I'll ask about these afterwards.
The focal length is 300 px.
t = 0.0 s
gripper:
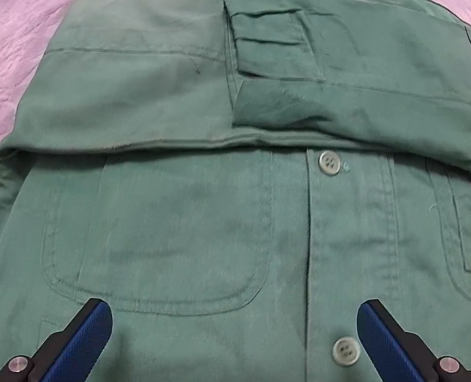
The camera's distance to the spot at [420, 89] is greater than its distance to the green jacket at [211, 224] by 33 millimetres.
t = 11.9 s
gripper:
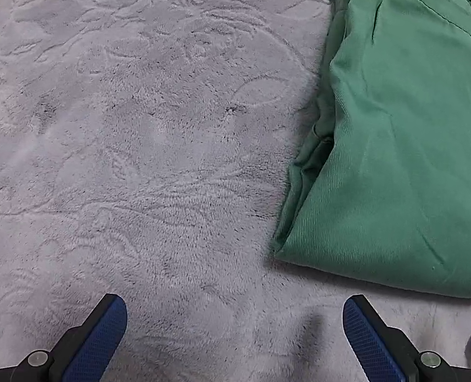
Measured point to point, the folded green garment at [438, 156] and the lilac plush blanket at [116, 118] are 167 millimetres apart.
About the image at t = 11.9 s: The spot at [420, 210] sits 122 millimetres from the camera.
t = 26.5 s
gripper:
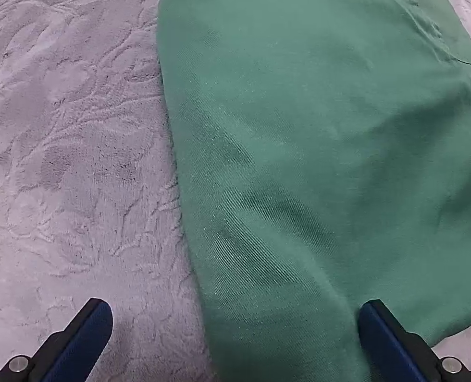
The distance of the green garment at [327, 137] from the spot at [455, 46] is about 160 millimetres.
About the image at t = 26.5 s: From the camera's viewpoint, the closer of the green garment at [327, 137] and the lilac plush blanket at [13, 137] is the green garment.
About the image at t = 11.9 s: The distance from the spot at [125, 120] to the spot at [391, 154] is 126 millimetres.
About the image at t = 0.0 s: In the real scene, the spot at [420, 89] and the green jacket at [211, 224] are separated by 188 millimetres, point to point.
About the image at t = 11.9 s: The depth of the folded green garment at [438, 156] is 136 millimetres.
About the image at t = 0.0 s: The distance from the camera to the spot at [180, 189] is 164 millimetres.
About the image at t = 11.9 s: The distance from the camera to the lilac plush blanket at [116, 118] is 124 millimetres.
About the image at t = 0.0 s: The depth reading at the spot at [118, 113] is 175 millimetres.
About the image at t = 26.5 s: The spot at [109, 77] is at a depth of 159 millimetres.
